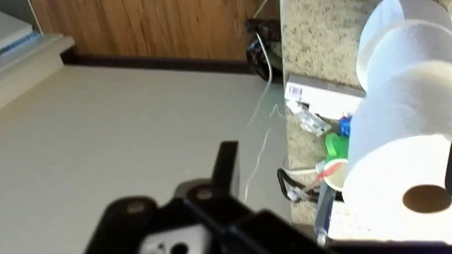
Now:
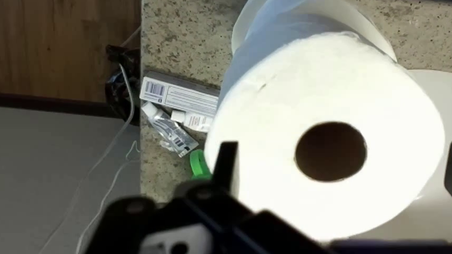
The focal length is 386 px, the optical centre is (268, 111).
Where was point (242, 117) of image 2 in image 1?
[366, 177]
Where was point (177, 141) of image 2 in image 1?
[314, 125]
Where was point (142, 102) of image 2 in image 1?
[286, 99]
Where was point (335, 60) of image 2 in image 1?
[426, 151]
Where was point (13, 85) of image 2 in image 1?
[174, 51]
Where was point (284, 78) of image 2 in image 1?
[392, 159]
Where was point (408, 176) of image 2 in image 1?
out of view
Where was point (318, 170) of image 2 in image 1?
[418, 205]
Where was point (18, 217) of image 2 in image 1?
[200, 166]
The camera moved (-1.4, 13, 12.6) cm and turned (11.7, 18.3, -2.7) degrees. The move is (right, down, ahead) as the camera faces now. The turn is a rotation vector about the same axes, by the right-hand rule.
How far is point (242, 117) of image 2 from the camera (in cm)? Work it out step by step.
In image 1: (366, 177)
Lens distortion: small
Corrected for the turn = (366, 177) rotated by (-11.7, -18.3, 2.7) degrees = (237, 262)
Parallax in y = 262 - 117 = 145 px
Pixels from centre = 262 - 111 = 151 px
Depth = (focal length × move down - pixels from centre × move ahead) / parallax = (386 × 13 - 151 × 12.6) / 145 = (5018 - 1902.6) / 145 = 3115.4 / 145 = 21.5 cm
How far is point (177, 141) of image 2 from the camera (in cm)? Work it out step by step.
In image 1: (314, 125)
Lens distortion: small
Corrected for the turn = (314, 125) rotated by (-11.7, -18.3, 2.7) degrees = (186, 206)
Parallax in y = 206 - 141 = 65 px
Pixels from centre = 206 - 111 = 95 px
Depth = (focal length × move down - pixels from centre × move ahead) / parallax = (386 × 13 - 95 × 12.6) / 65 = (5018 - 1197) / 65 = 3821 / 65 = 58.8 cm
